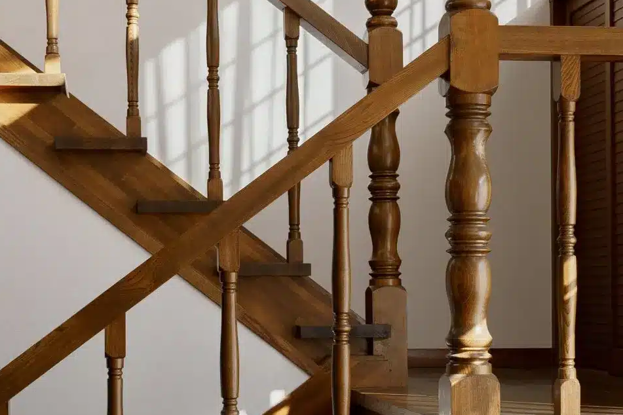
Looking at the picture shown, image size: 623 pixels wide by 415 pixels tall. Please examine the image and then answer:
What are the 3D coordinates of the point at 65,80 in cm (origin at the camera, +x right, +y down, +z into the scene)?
(-74, -38, 328)

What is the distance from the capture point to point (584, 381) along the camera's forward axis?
149 inches

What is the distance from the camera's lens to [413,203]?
4609 mm

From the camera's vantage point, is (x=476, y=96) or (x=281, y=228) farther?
(x=281, y=228)

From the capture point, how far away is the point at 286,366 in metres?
3.07

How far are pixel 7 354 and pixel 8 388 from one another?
102 centimetres

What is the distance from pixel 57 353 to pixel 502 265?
2917 millimetres

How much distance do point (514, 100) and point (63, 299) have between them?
7.90 feet

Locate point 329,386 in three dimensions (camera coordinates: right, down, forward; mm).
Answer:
(51, 510, 3093)

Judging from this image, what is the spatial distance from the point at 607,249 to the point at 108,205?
201 cm

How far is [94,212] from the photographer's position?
3.11m

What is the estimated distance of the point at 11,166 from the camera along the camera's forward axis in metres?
3.10

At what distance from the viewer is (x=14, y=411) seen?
3.04 m

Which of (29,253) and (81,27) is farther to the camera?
(81,27)

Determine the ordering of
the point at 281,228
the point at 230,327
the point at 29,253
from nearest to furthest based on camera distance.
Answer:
the point at 230,327 < the point at 29,253 < the point at 281,228

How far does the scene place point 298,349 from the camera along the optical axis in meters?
3.08

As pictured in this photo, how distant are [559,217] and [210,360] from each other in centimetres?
126

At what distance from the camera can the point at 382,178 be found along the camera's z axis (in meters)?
2.83

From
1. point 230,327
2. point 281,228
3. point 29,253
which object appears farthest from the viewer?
point 281,228

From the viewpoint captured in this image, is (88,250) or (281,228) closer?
(88,250)

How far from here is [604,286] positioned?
4221 millimetres

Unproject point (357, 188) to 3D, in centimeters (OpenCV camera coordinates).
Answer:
(19, -8, 454)

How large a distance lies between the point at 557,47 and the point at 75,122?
146 cm
